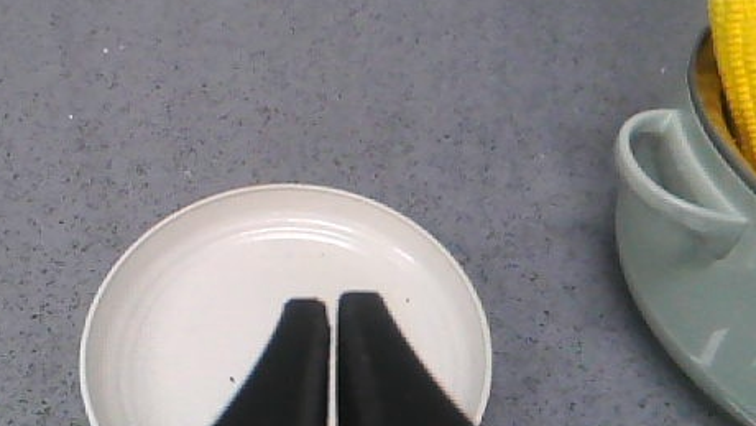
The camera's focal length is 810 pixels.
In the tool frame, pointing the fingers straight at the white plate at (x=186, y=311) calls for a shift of 0.07 metres to the left and 0.17 metres down.
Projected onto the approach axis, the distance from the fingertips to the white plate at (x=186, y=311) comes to 0.26 metres.
